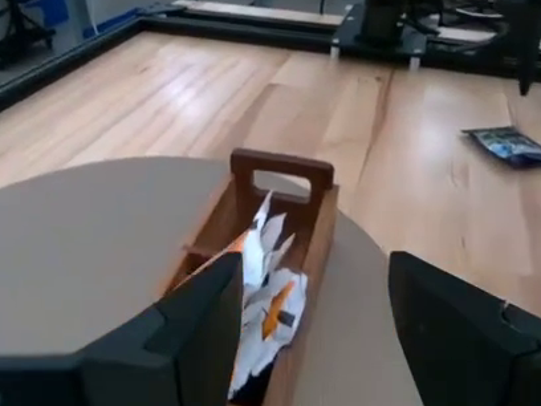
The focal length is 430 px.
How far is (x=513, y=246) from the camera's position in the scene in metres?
0.311

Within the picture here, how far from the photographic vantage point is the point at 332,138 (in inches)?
16.69

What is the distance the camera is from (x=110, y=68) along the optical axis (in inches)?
22.02

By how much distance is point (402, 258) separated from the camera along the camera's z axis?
9.8cm

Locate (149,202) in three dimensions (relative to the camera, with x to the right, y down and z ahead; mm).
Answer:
(-97, -1, 346)

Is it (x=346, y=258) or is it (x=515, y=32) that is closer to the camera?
(x=346, y=258)

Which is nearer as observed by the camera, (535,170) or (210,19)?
(535,170)

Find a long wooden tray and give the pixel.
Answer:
(279, 178)

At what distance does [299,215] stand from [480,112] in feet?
0.979

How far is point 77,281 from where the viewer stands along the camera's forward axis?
11.13 inches

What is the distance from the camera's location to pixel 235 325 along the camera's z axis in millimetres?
94

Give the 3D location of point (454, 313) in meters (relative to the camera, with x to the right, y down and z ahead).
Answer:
(0.031, 0.019, 0.072)

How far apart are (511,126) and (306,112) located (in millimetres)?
217

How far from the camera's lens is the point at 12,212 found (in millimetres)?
335

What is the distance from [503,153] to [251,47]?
1.246 ft

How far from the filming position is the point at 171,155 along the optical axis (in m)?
0.397

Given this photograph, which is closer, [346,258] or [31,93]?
[346,258]

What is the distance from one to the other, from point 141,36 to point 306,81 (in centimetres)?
28.8
